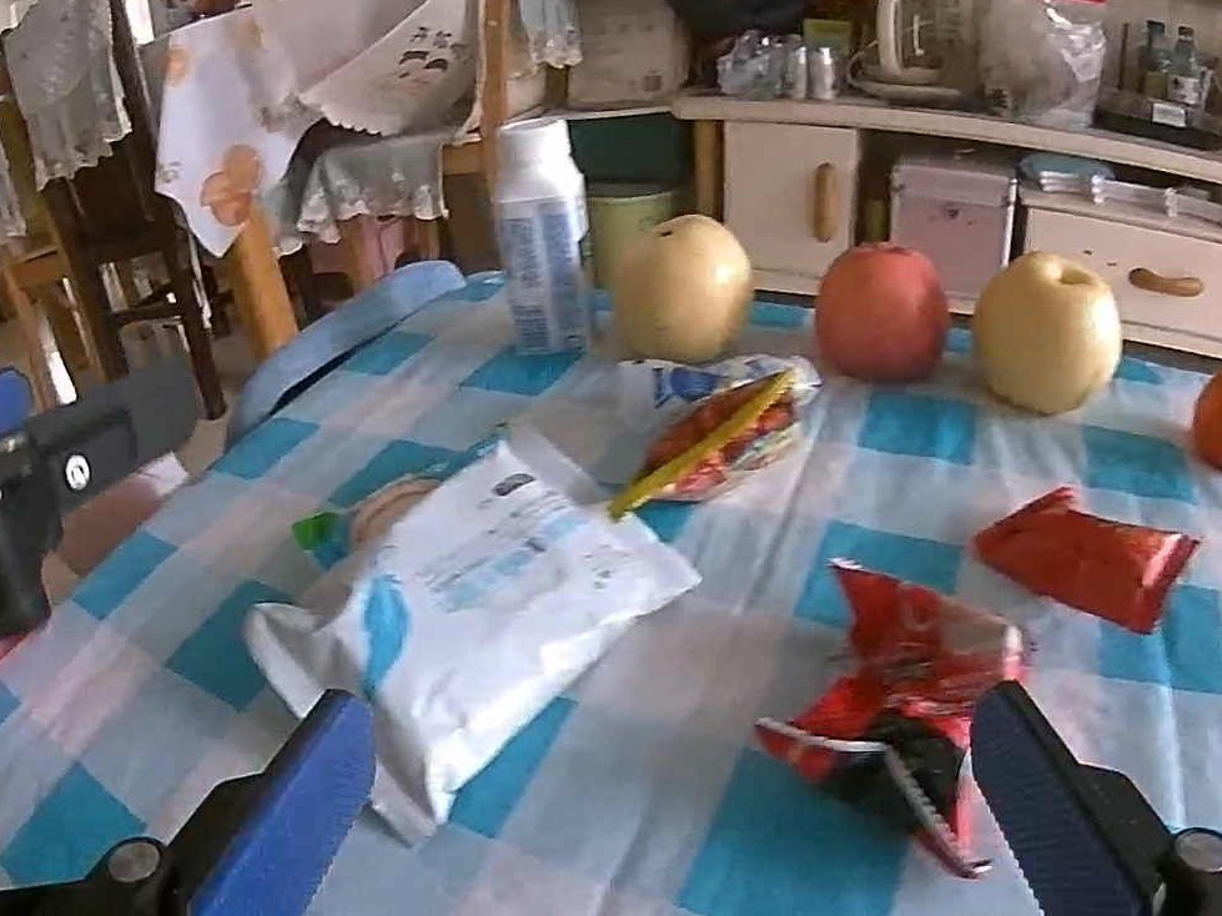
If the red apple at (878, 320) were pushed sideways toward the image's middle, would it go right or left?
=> left
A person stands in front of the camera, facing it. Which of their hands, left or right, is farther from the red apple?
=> right
